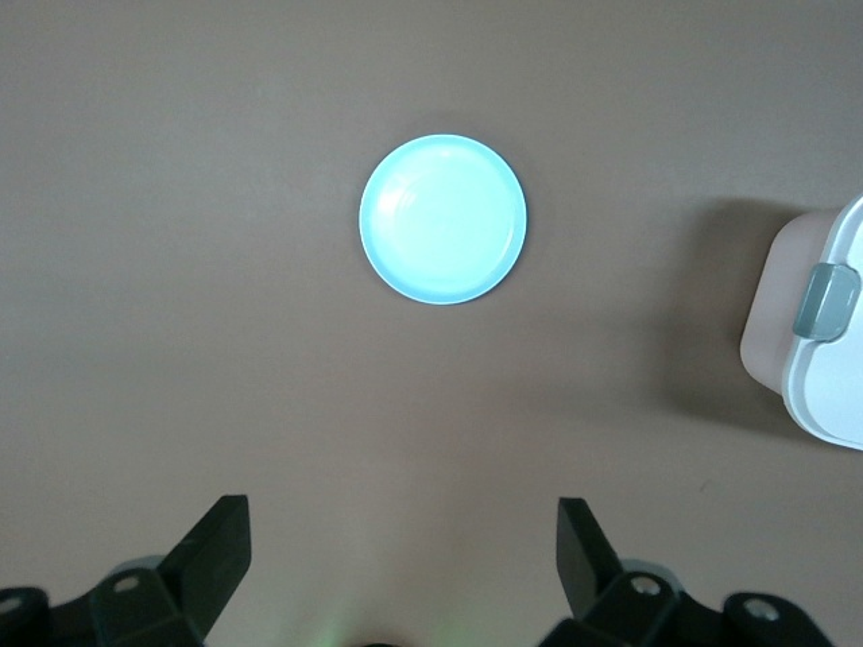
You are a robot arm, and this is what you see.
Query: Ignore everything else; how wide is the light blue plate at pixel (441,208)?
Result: around 18.3 centimeters
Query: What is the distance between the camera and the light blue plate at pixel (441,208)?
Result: around 58.7 centimeters
